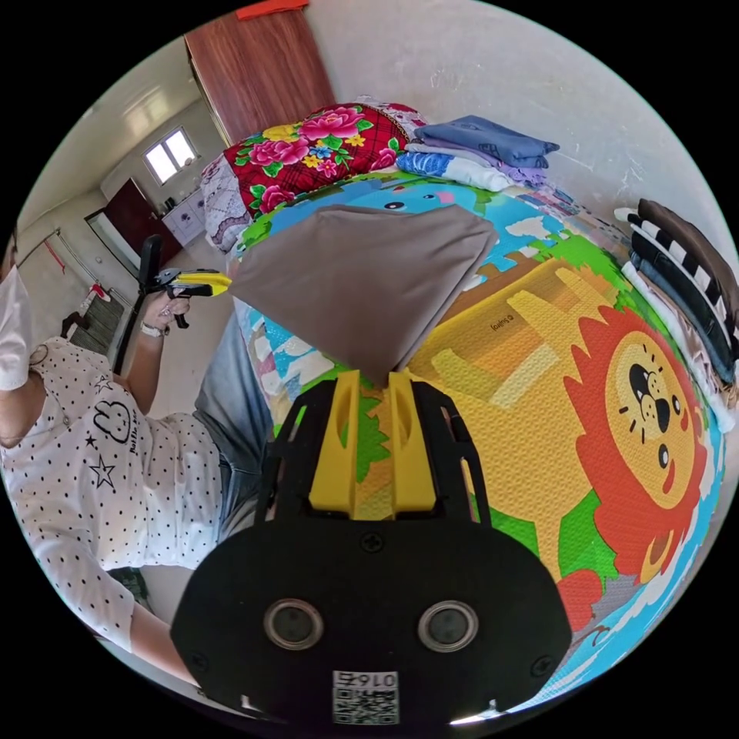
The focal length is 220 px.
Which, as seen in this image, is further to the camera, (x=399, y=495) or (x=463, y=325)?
(x=463, y=325)

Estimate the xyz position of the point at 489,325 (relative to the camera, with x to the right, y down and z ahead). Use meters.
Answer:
(0.131, -0.056, 0.217)

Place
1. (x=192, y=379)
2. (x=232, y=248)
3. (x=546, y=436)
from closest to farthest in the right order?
1. (x=546, y=436)
2. (x=232, y=248)
3. (x=192, y=379)

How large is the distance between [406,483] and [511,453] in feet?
0.470

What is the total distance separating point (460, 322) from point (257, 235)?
1.922ft

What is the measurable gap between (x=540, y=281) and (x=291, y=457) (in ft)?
1.145

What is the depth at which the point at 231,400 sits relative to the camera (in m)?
0.459

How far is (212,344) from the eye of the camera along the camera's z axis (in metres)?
1.209

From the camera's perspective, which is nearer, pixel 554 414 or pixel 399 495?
pixel 399 495

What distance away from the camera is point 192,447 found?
0.325 meters

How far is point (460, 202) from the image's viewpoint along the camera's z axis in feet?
1.231

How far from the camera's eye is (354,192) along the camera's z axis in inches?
19.32

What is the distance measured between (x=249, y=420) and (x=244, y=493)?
17.5cm

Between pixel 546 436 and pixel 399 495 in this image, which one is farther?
pixel 546 436

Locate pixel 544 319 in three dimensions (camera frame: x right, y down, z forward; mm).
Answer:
(206, -67, 206)

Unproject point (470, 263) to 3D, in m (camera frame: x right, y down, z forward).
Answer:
(0.129, -0.147, 0.246)

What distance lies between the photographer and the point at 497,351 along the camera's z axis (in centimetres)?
20.1

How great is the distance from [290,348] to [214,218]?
64.7 cm

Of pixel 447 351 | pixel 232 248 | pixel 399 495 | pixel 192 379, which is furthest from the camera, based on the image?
pixel 192 379

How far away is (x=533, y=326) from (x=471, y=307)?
0.077m

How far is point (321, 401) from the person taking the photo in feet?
0.311

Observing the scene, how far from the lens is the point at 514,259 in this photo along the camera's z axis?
0.262m

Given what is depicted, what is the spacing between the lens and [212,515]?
290mm
